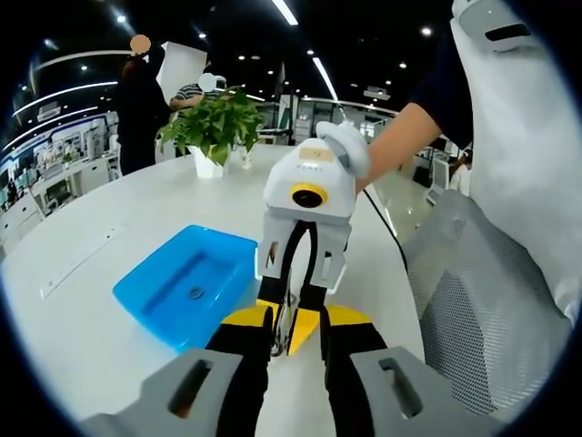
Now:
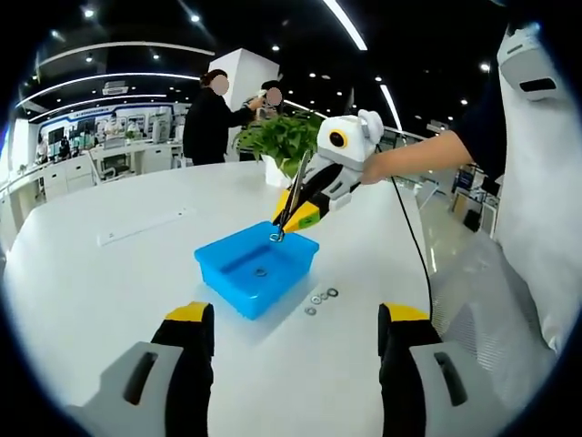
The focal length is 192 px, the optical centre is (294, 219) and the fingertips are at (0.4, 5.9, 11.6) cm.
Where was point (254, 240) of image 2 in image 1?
[184, 251]
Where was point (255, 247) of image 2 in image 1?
[187, 258]
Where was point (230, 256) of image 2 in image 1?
[157, 281]
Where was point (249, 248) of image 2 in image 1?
[179, 262]
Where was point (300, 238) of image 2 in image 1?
[236, 238]
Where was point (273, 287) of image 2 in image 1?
[211, 312]
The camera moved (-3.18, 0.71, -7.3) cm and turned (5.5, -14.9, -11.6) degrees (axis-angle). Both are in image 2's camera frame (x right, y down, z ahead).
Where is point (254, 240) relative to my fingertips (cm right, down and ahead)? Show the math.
Same point in image 1: (184, 251)
Lens distortion: too large to triangulate
Depth by eye: about 35.2 cm
Right of the camera: about -7.5 cm
Down from the camera: about 4.0 cm
Offset = (right, down, depth) - fingertips = (-7.5, 4.0, 35.2) - (0.4, 5.9, 11.6) = (-7.9, -1.9, 23.6) cm
Would the fingertips close on that exact spot? no
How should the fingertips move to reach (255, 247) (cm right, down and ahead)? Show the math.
Same point in image 1: (187, 258)
Lens distortion: too large to triangulate
Depth by eye: about 36.2 cm
Right of the camera = (x - centre x) * depth / focal length = (255 - 294) * 36.2 / 192 = -7.4 cm
Down from the camera = (y - centre y) * depth / focal length = (247 - 219) * 36.2 / 192 = 5.3 cm
Offset = (right, down, depth) - fingertips = (-7.4, 5.3, 36.2) - (0.4, 5.9, 11.6) = (-7.8, -0.6, 24.6) cm
Would the fingertips close on that exact spot? no
